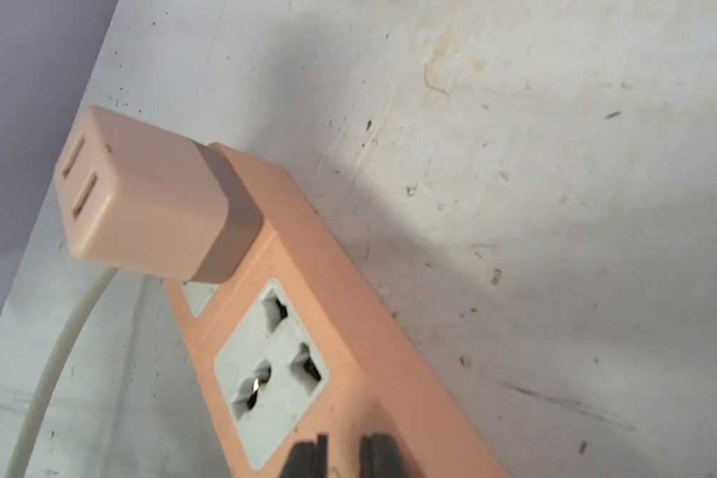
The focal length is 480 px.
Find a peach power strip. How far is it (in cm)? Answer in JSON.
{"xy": [307, 362], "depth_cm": 12.2}
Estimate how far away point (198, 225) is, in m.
0.130
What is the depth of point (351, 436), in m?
0.105
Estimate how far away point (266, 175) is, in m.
0.173
